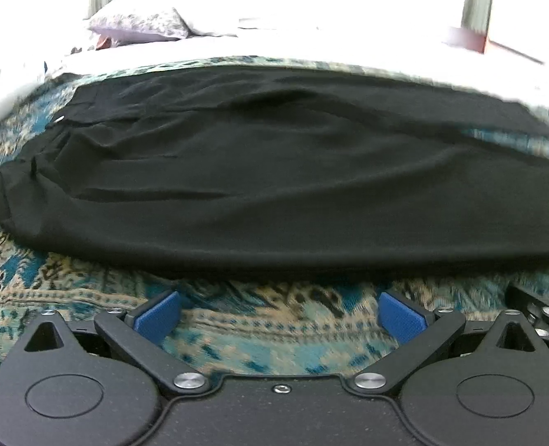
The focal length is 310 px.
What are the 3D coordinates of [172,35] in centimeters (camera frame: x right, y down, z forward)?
(-36.5, -65.8, 90.2)

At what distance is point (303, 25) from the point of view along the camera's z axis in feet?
3.63

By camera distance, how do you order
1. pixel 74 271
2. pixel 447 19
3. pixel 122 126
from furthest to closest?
1. pixel 447 19
2. pixel 122 126
3. pixel 74 271

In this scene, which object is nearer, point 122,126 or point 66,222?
point 66,222

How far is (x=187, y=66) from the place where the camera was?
558 millimetres

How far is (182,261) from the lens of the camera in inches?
6.60

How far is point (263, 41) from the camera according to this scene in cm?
86.5

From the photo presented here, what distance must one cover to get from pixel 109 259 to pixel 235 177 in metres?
0.12

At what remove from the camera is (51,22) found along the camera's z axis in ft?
3.22

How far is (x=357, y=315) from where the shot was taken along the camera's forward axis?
155 mm

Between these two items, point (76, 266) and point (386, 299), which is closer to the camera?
point (386, 299)

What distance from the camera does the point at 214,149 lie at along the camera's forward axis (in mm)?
276

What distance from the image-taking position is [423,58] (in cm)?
88.4

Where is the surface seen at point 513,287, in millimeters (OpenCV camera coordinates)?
(150, 42, 148)

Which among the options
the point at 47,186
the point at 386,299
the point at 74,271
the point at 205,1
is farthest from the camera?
the point at 205,1

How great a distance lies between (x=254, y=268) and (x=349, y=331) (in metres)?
0.06

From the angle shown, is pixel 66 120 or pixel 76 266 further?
pixel 66 120

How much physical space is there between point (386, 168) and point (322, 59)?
0.54 metres

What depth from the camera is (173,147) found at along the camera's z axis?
279 millimetres

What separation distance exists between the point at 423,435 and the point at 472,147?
1.229 ft

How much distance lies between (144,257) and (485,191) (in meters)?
0.29

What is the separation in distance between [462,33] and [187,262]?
2037 millimetres

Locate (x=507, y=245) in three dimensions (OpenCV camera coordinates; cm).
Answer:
(17.1, 1.8, 17.9)
